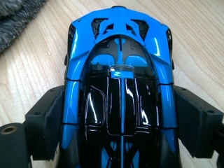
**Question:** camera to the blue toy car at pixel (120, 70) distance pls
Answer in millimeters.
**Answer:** 81 millimeters

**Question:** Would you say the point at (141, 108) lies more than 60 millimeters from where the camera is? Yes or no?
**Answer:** Yes

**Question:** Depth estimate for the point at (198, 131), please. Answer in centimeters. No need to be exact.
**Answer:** 7 centimeters

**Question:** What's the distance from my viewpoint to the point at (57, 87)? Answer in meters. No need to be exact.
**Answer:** 0.08 meters

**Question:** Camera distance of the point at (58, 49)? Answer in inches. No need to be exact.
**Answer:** 5 inches

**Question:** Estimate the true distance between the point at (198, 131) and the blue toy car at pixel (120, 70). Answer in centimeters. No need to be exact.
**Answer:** 5 centimeters

